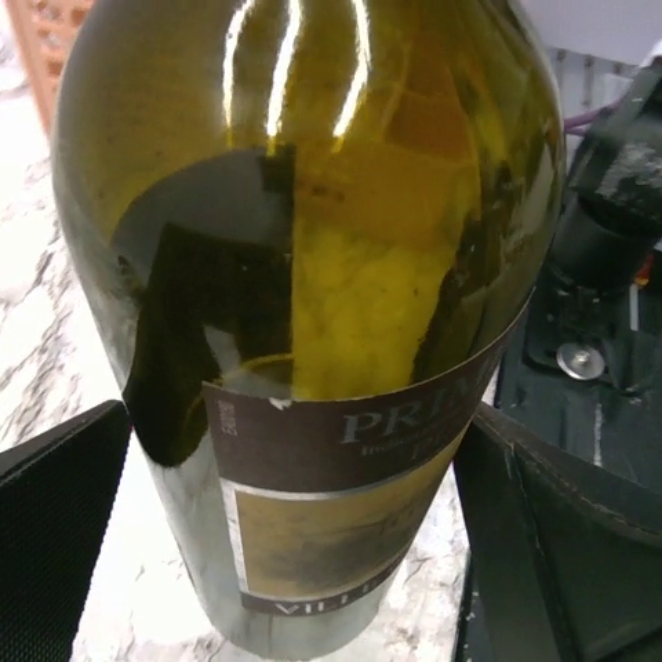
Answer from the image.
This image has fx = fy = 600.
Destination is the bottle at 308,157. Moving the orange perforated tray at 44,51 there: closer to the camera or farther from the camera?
closer
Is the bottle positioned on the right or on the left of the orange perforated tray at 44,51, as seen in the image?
right
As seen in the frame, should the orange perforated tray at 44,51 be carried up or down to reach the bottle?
down
